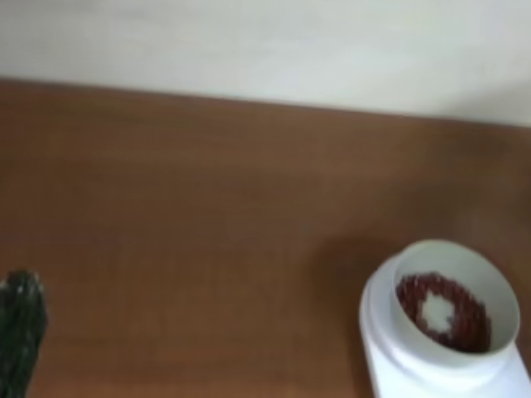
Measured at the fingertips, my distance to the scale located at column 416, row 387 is 43 centimetres.
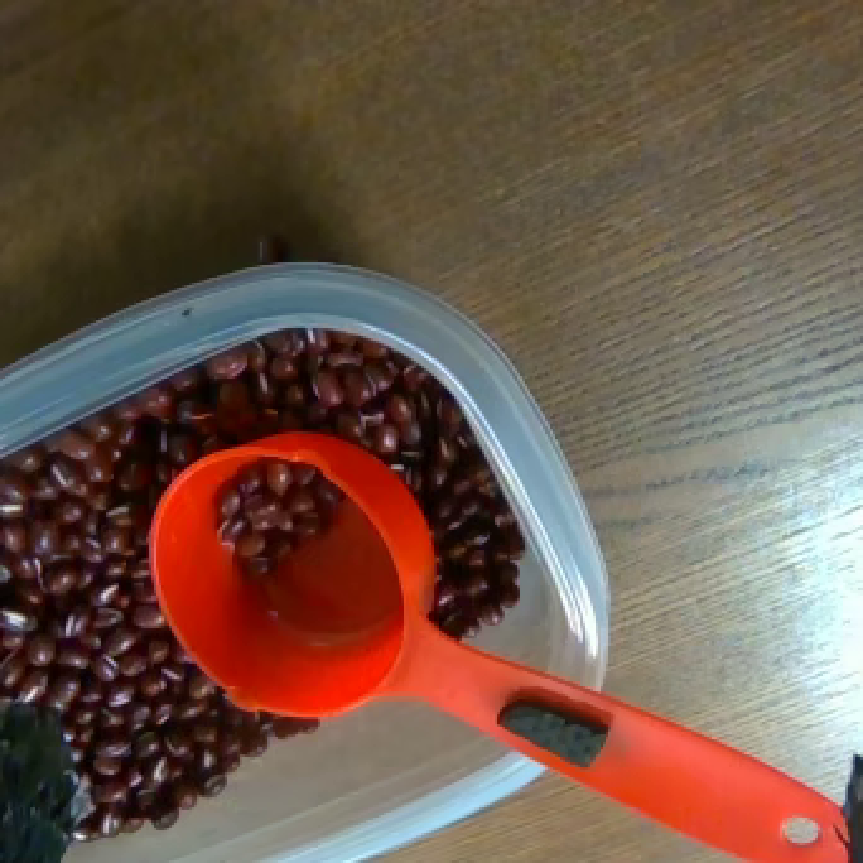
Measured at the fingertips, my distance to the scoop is 10 centimetres.
